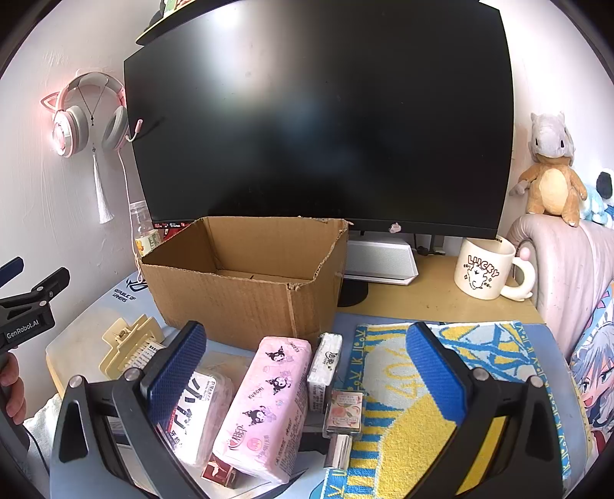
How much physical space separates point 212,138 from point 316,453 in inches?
15.31

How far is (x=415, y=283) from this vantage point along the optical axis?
1.162 ft

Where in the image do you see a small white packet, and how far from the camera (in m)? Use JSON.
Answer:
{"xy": [324, 365], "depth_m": 0.159}

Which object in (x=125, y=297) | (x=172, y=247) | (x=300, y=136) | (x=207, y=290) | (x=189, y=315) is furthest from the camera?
(x=125, y=297)

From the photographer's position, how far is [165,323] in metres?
0.284

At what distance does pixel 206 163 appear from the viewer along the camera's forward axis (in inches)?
12.44

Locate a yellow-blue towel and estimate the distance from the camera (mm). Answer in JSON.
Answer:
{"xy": [418, 403], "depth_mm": 170}

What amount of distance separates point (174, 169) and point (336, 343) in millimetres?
358

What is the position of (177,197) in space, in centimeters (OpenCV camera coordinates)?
(-22.3, -10.1, 36.0)

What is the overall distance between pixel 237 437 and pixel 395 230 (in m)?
0.299

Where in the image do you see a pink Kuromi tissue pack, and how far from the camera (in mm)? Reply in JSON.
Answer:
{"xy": [265, 403], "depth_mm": 129}

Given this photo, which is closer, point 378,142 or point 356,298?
point 378,142

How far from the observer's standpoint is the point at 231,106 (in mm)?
262

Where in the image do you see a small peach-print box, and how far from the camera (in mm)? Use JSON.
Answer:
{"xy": [344, 413], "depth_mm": 157}

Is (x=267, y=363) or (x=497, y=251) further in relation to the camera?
(x=497, y=251)

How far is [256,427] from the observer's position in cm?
11.2

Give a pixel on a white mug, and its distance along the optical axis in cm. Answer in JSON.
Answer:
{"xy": [486, 269], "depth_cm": 27.4}

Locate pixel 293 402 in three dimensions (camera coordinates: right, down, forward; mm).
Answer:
(-8, 96, 134)

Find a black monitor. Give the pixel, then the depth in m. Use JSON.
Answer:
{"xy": [319, 115], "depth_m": 0.252}

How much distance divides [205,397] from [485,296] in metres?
0.386

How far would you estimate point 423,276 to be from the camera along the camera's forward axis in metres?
0.367

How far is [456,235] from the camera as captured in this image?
11.48 inches

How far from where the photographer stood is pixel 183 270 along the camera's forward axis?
20.3 centimetres
